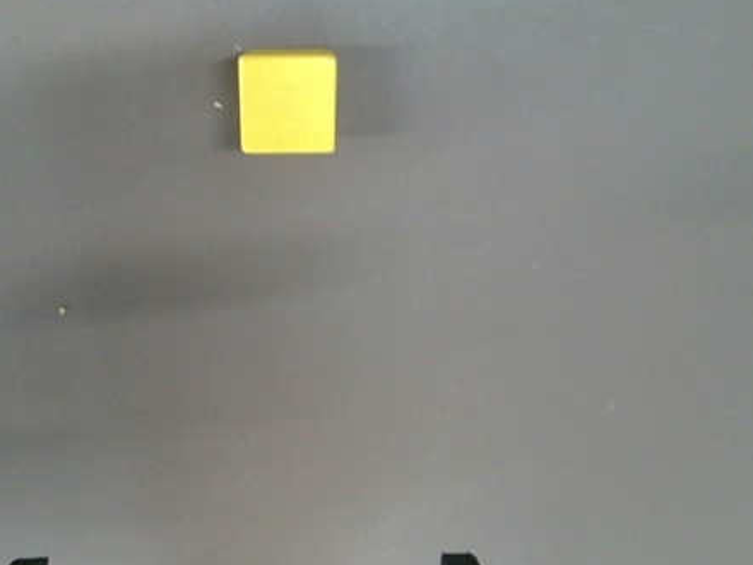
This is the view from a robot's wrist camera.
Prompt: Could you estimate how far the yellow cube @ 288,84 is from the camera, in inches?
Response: ~13.3 inches

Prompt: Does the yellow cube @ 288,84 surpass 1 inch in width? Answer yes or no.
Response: Yes

